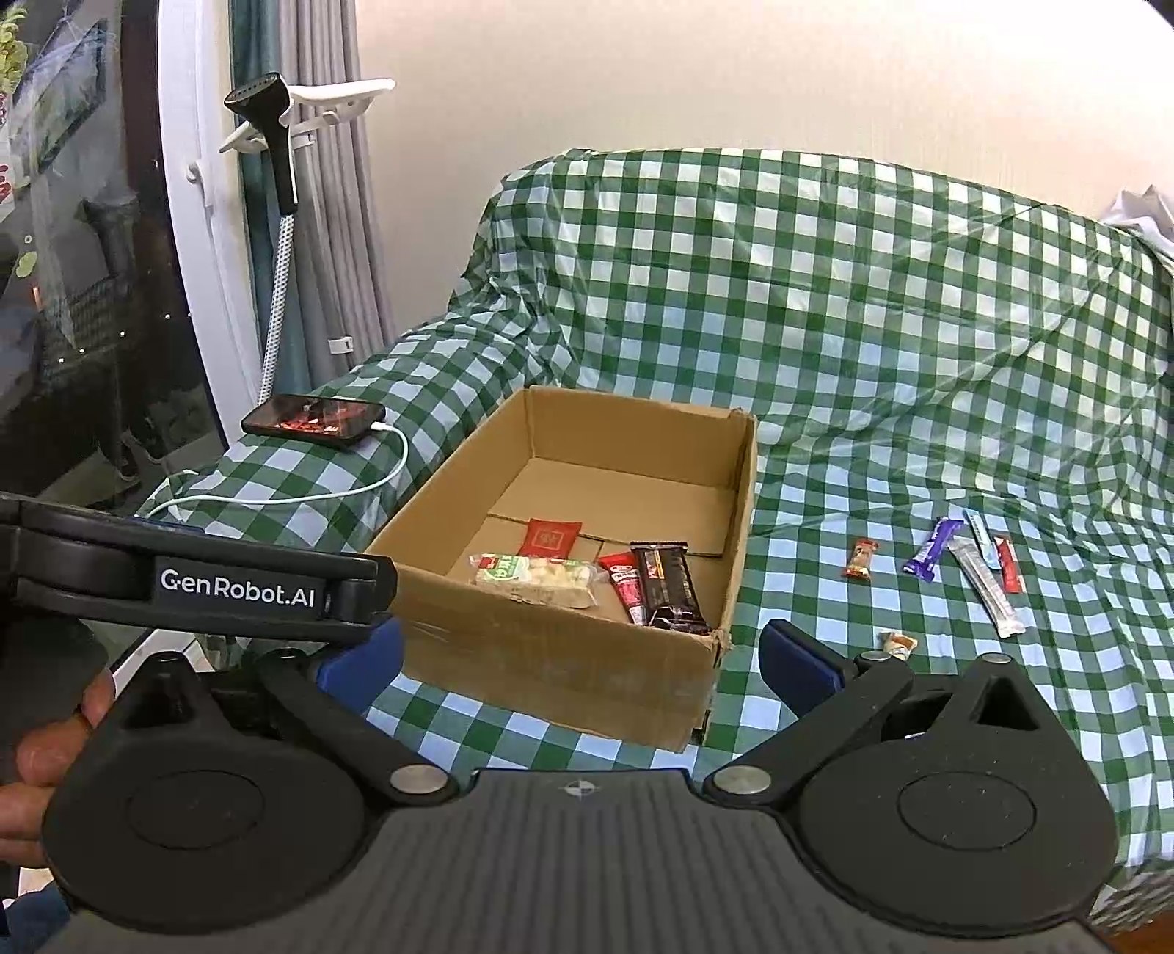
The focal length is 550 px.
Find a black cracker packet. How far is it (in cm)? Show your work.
Pixel: (666, 584)
Edges: (642, 593), (692, 583)
Apparent size = sqrt((692 - 642)^2 + (593 - 583)^2) = 51 px
True size ≈ 4.6 cm
Depth = focal length * true size / apparent size = 550 * 4.6 / 51 = 49.6 cm
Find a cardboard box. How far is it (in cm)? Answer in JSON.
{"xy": [633, 468], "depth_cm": 67.2}
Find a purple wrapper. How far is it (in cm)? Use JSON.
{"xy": [923, 561], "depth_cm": 52.7}
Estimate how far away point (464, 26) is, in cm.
77.2
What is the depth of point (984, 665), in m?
0.075
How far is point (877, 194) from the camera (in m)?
0.632
